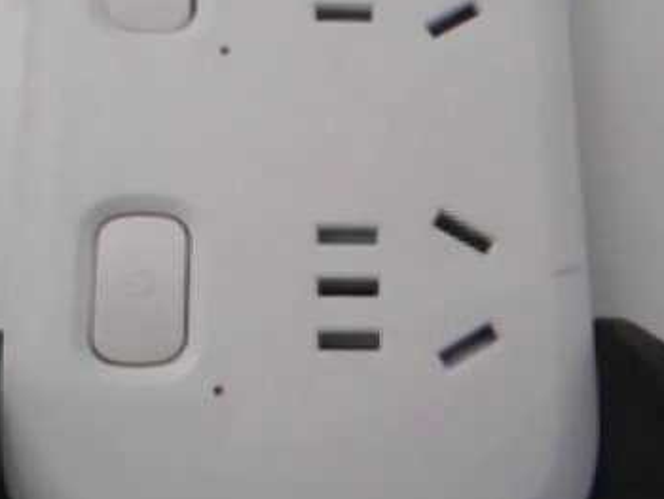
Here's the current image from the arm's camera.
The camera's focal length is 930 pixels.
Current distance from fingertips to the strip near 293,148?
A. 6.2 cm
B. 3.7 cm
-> B.
